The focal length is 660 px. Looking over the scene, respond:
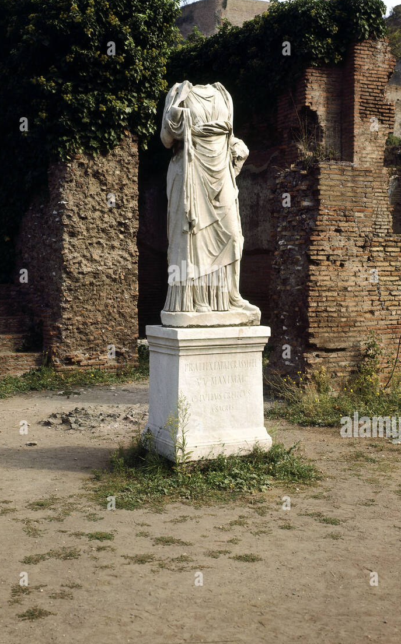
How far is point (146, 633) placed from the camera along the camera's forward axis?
323 cm

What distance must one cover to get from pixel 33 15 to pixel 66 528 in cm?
969

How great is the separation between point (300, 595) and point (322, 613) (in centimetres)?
23

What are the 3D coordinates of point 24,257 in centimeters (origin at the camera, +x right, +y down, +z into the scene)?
(-340, -125, 1261)

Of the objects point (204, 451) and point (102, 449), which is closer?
point (204, 451)

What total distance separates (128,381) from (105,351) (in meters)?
0.83

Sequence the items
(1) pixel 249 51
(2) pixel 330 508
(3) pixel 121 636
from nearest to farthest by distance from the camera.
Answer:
(3) pixel 121 636
(2) pixel 330 508
(1) pixel 249 51

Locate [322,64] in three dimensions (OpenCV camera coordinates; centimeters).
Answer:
(248, -525, 1320)

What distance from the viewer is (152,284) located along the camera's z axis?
56.2 ft

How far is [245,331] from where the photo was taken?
5833 mm

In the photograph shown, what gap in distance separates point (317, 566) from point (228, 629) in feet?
3.26

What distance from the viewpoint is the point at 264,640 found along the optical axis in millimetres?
3183

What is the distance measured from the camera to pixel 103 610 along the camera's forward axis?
137 inches

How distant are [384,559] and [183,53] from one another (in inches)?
536

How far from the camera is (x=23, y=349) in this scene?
11.6 meters

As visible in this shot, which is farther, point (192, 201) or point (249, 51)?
point (249, 51)

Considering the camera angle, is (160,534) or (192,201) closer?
(160,534)

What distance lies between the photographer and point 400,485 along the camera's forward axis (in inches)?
231

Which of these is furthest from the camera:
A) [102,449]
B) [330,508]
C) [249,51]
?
[249,51]

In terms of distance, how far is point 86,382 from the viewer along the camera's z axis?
434 inches

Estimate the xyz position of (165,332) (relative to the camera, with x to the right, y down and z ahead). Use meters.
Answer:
(-0.31, 0.09, 5.74)

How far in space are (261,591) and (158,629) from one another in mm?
713

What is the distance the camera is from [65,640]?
3.15 meters
